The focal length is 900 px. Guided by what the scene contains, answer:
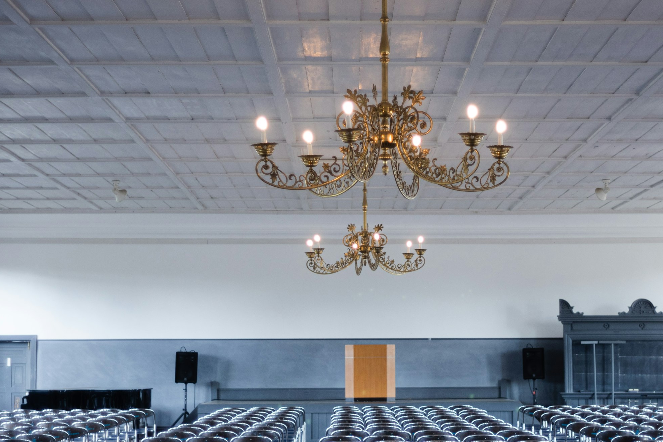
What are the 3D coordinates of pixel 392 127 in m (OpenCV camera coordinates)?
(0.51, -0.77, 7.47)

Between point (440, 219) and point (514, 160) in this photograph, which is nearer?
point (514, 160)

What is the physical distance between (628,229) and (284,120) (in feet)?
43.8

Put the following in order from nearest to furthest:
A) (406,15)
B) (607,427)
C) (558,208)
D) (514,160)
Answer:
1. (406,15)
2. (607,427)
3. (514,160)
4. (558,208)

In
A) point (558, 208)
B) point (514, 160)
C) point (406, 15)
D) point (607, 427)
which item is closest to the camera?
point (406, 15)

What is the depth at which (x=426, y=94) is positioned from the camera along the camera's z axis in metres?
12.5

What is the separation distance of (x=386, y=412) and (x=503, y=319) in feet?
25.5

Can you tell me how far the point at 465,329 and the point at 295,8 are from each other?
16.0 m

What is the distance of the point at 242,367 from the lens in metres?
23.8

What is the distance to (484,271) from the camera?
948 inches

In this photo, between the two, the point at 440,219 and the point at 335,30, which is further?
the point at 440,219

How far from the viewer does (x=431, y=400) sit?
23336mm

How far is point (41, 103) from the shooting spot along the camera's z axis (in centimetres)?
1327

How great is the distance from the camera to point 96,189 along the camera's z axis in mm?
20599

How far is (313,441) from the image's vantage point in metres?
20.7

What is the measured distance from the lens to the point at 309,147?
1402 cm

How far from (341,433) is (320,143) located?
214 inches

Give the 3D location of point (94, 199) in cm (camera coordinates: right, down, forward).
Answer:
(-558, -50, 2187)

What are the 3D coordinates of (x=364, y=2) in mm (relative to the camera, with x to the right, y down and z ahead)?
(341, -2193, 9137)

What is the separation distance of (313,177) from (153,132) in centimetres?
708

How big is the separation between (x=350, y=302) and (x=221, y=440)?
12744mm

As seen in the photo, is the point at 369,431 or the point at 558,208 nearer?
the point at 369,431

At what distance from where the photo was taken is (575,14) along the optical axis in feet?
30.5
